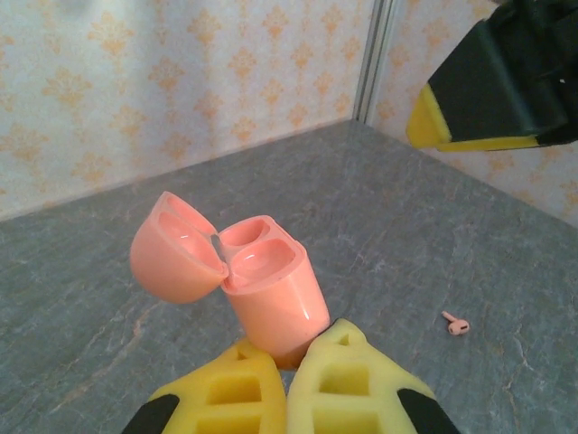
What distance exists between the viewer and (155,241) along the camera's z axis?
7.0 centimetres

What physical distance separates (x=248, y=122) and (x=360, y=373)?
682 mm

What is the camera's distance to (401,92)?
2.662 feet

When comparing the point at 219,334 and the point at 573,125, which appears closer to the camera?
the point at 573,125

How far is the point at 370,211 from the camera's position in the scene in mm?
582

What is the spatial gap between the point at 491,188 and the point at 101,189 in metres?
0.696

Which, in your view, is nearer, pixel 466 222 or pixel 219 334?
pixel 219 334

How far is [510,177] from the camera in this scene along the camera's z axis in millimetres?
691

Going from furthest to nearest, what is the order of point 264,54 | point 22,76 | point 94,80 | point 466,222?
point 264,54, point 466,222, point 94,80, point 22,76

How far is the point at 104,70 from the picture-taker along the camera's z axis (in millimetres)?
497

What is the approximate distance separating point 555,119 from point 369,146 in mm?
621

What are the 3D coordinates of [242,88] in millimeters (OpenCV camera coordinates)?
(-78, -241, 659)

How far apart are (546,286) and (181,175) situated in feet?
1.898

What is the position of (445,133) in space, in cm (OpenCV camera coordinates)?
(8.6, -4.5, 18.8)

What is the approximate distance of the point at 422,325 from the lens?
41.3 cm

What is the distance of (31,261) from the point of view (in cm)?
44.3

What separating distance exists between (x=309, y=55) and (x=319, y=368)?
2.447ft

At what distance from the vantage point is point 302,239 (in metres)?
0.515

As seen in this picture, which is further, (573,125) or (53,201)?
(53,201)

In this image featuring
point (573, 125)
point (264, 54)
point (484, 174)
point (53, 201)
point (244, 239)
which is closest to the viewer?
point (244, 239)

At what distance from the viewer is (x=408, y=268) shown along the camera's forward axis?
48.5 cm

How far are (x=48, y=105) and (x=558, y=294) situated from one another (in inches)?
28.72

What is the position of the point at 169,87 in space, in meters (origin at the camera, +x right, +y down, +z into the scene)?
(-0.185, -0.210, 0.569)
